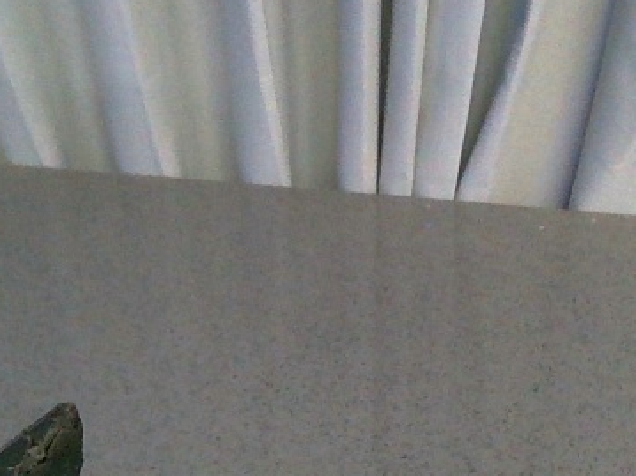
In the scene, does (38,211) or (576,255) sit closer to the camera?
(576,255)

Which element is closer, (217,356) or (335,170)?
(217,356)

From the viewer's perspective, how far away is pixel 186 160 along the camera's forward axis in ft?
2.426

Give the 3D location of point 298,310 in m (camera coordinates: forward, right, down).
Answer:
(0.526, -0.015, 0.055)

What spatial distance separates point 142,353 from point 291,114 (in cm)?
29.3

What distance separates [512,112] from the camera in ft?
1.975

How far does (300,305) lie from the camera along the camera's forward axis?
0.530 meters

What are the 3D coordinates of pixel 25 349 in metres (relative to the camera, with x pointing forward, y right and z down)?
(0.493, -0.206, 0.079)

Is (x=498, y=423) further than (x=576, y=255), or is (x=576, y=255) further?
(x=576, y=255)

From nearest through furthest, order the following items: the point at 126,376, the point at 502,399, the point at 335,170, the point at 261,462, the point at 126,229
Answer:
the point at 261,462 → the point at 502,399 → the point at 126,376 → the point at 126,229 → the point at 335,170

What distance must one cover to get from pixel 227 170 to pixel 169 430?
1.195 feet

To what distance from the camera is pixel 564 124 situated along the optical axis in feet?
2.004

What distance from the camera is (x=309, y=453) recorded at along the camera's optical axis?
0.401 m

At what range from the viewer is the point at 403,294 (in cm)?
54.1

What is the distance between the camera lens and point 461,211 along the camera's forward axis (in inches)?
25.77

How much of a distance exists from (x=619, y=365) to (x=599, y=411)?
0.167ft

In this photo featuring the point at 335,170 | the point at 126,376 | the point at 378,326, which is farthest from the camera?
the point at 335,170

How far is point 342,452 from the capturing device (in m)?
0.401

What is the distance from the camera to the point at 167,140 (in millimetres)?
723

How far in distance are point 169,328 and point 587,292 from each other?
0.315 m

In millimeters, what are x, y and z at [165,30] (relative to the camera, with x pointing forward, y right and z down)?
(672, -143, -194)

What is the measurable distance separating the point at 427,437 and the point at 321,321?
134mm

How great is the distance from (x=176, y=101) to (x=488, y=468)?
477mm
